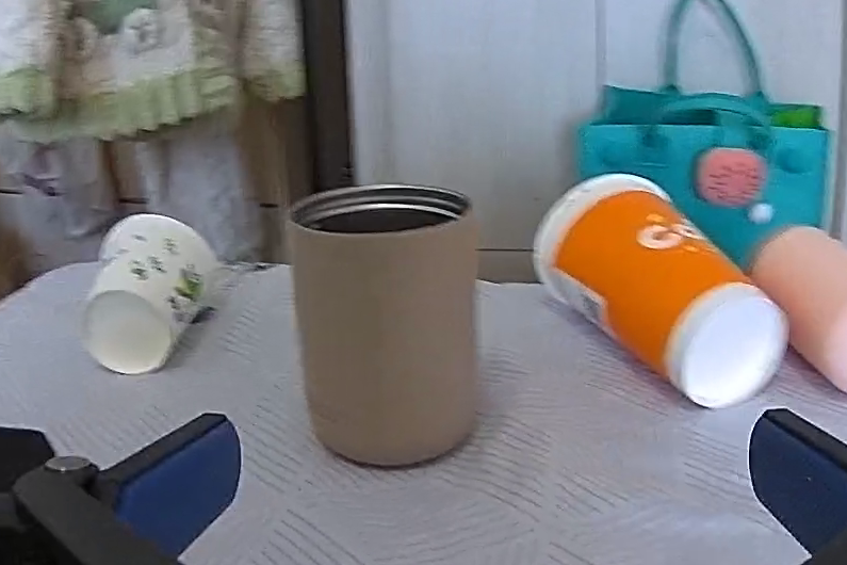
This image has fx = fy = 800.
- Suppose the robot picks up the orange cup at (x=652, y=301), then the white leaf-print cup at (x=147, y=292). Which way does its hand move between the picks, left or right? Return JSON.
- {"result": "left"}
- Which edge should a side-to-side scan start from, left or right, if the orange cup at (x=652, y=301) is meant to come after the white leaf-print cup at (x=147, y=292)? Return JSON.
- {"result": "left"}
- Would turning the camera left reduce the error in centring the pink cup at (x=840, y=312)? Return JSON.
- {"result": "no"}
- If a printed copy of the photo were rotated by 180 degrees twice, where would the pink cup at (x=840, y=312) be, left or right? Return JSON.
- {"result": "right"}
